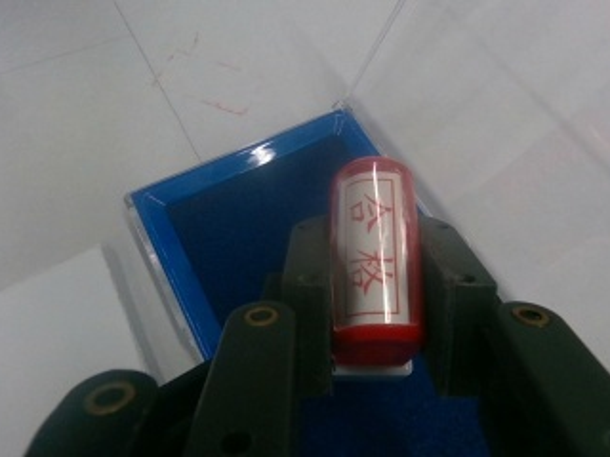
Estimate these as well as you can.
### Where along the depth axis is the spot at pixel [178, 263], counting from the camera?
Roughly 13.0 cm.

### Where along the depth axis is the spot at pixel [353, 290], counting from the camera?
Roughly 8.6 cm.

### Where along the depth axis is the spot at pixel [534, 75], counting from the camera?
Roughly 19.3 cm.

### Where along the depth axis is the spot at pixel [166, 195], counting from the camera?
Roughly 13.9 cm.

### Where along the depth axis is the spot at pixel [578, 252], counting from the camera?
Roughly 15.4 cm.

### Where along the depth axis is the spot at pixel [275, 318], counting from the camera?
Roughly 7.1 cm.

